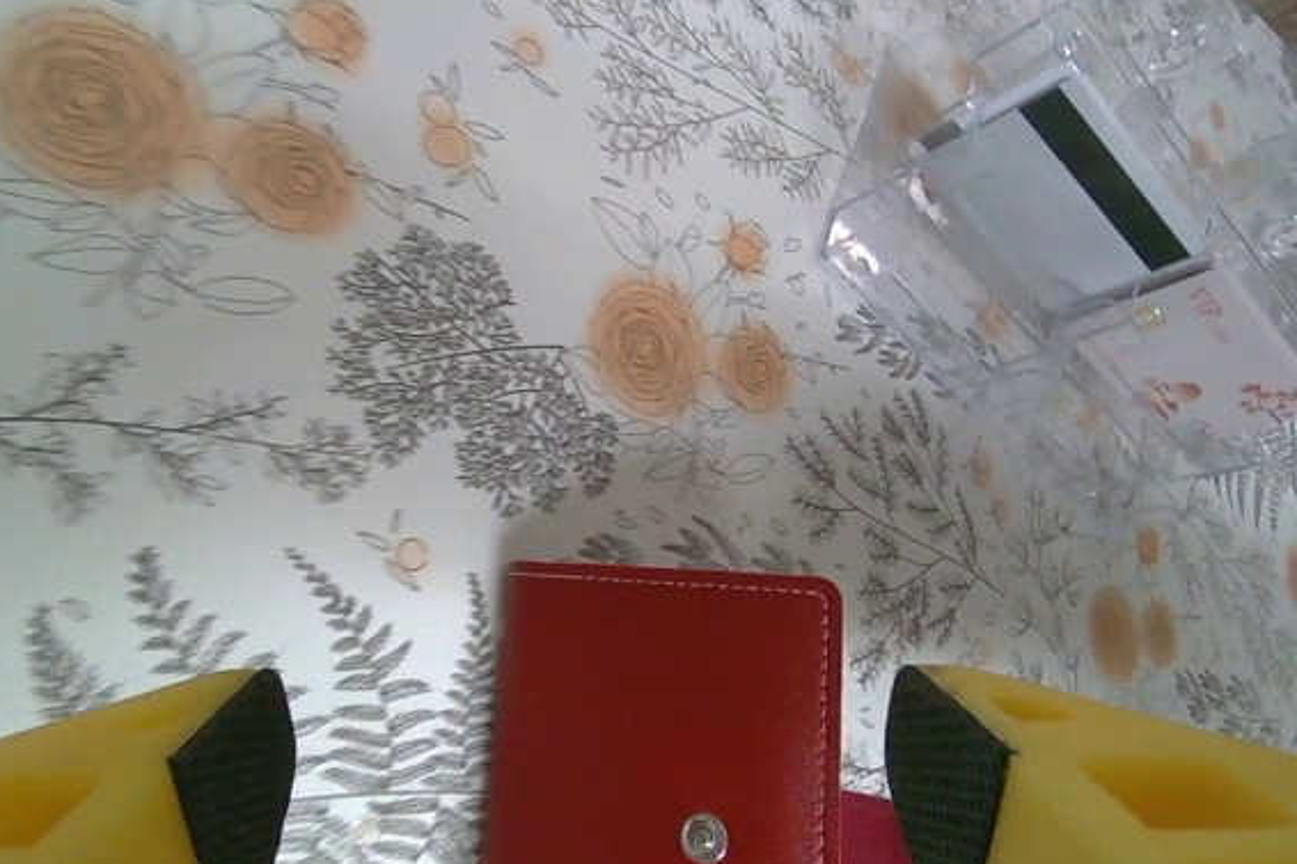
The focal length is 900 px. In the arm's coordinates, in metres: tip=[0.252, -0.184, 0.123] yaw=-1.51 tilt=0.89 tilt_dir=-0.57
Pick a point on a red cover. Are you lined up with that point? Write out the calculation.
Red cover: at (663, 695)
Going straight down, the gripper lands at: (270, 655)
Offset right in the image: about 0.075 m
Offset up in the image: about -0.011 m
Image right, in the arm's axes = (cos(yaw), sin(yaw)) = (cos(-1.51), sin(-1.51)) = (0.061, -0.998)
Image up, in the arm's axes = (-sin(yaw), cos(yaw)) = (0.998, 0.061)
Move = offset right * image right + offset up * image up = 0.075 * (0.061, -0.998) + (-0.011) * (0.998, 0.061) = (-0.006, -0.076) m
Goal = tip + move = (0.252, -0.184) + (-0.006, -0.076) = (0.246, -0.260) m
Length of the move = sqrt((-0.006)^2 + (-0.076)^2) = 0.076 m
Lined up (within 0.02 m)? 0.076 >= 0.02, so no
